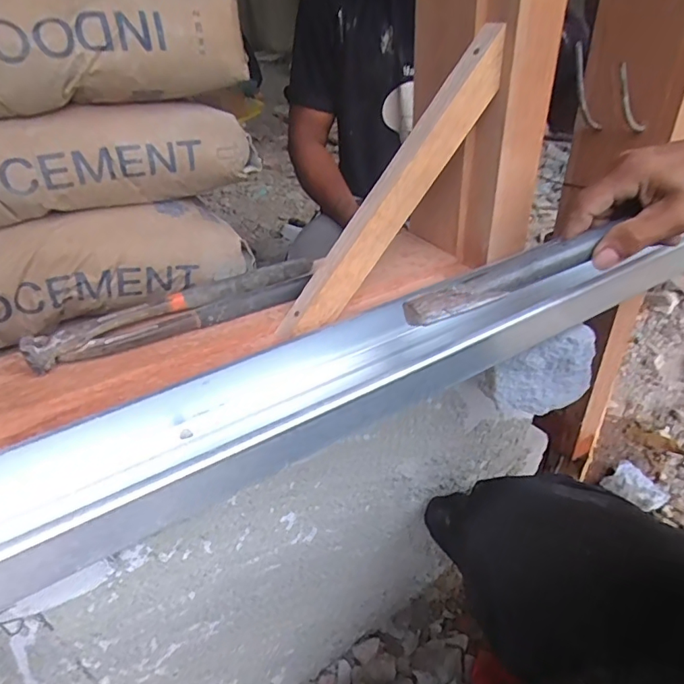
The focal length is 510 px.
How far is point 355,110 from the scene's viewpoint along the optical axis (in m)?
0.946

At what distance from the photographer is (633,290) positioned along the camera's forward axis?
436mm

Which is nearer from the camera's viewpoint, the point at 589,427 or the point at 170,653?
the point at 170,653

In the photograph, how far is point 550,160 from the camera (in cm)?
219.0

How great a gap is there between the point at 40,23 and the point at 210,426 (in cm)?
50.5

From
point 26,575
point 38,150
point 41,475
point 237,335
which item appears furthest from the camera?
point 38,150

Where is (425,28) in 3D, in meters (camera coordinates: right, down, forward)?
(0.064, -0.242, 0.395)

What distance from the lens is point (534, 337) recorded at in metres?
0.401

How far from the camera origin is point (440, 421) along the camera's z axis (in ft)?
1.755

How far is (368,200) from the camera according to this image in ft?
1.216

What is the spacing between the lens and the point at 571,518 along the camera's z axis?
0.453 m

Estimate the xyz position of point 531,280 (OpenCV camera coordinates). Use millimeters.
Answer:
(136, -44, 365)

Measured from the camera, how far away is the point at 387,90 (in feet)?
2.975

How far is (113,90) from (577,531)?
0.694 metres

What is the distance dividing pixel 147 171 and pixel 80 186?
84 millimetres

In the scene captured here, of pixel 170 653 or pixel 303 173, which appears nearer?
pixel 170 653

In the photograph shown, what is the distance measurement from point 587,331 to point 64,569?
406mm

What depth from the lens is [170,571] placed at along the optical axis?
0.418 m

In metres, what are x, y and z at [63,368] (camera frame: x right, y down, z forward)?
(-0.192, 0.018, 0.351)

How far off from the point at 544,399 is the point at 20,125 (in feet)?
2.138

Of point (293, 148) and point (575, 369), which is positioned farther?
point (293, 148)

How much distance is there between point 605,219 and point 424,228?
149 mm

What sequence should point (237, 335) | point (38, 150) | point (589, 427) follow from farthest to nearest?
point (589, 427) → point (38, 150) → point (237, 335)
